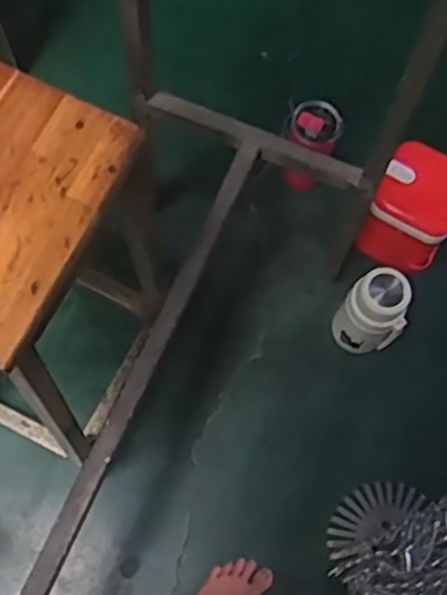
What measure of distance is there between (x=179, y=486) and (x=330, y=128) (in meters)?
0.682

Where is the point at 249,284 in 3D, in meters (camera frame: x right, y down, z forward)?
(0.048, -0.019, 1.375)

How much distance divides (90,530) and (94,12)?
1.050 m

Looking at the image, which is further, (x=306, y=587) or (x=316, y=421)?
(x=316, y=421)

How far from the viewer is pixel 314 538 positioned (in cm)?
119.7

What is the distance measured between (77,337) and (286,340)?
1.286 feet

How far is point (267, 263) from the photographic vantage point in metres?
1.377

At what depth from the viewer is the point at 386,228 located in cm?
129.8

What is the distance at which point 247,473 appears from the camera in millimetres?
1255

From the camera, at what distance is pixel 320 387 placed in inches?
53.39

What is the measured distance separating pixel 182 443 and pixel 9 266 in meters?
0.620

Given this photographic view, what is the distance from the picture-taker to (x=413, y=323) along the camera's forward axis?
1252mm

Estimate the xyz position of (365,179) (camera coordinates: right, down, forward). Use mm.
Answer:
(211, -169, 1120)

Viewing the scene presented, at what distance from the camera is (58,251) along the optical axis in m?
0.743

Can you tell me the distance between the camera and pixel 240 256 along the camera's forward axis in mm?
1367

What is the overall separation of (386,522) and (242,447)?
10.97 inches

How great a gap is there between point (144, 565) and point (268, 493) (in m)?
0.247

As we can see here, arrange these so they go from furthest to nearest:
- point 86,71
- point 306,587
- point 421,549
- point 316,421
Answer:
point 86,71, point 316,421, point 306,587, point 421,549

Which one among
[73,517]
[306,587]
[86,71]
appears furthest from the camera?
[86,71]

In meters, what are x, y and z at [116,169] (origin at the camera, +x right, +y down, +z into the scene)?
(-0.110, -0.128, 0.776)

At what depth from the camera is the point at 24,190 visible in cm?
77.3

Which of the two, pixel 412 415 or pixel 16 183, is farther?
pixel 412 415

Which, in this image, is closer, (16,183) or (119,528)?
(16,183)
